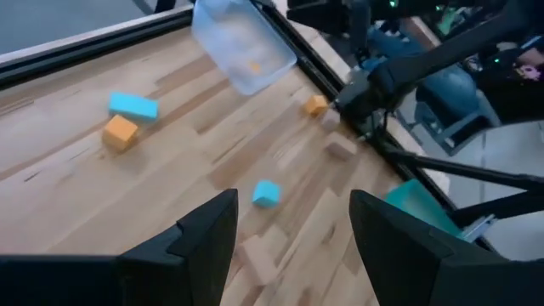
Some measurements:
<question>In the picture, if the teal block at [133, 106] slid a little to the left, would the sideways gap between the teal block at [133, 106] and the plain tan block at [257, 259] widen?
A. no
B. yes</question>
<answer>B. yes</answer>
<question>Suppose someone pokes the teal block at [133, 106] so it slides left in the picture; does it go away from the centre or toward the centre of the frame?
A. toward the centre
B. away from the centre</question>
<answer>B. away from the centre</answer>
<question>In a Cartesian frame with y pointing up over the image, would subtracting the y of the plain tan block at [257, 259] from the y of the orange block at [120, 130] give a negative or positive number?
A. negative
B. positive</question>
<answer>B. positive</answer>
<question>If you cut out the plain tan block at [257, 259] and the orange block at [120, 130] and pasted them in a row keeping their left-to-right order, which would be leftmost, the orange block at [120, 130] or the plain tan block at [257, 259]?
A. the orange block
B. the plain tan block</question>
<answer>A. the orange block</answer>
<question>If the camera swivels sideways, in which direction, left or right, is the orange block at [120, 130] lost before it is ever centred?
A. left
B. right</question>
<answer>B. right</answer>
